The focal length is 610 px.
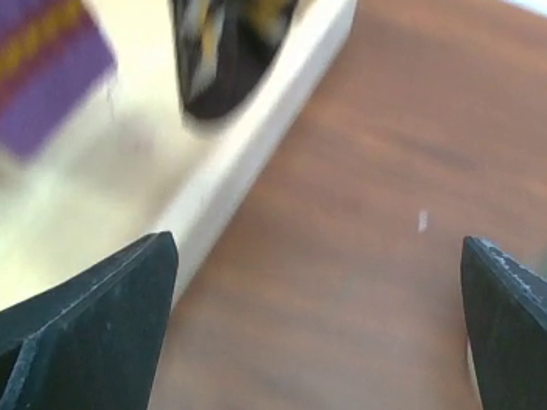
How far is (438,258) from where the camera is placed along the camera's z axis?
0.347 metres

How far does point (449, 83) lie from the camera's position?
0.401 metres

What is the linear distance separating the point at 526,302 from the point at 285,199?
0.861 ft

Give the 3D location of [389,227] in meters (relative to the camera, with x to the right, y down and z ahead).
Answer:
(0.068, 0.013, 0.354)

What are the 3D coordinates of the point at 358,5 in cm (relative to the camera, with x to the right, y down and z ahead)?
(6.1, -14.5, 42.6)

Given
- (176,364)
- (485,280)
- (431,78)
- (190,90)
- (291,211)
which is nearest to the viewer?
(485,280)

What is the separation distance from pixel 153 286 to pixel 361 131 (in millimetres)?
263

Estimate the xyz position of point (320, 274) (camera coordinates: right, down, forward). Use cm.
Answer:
(2.7, 3.8, 34.1)

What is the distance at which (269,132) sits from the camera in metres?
0.346

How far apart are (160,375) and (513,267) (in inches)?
9.25

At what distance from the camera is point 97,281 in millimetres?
117

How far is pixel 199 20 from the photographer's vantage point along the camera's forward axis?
0.212m

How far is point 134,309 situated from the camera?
0.417ft

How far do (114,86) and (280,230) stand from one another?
5.41 inches

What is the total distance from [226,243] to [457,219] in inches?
5.42

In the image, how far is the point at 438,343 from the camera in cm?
32.7

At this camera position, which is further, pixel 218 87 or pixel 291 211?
pixel 291 211

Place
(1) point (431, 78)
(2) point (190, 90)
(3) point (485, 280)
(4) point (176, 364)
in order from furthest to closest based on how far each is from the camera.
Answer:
(1) point (431, 78), (4) point (176, 364), (2) point (190, 90), (3) point (485, 280)

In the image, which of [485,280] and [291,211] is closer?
[485,280]

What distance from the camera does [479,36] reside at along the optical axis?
0.420 meters

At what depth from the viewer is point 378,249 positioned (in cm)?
34.8

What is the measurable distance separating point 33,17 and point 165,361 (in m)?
0.174
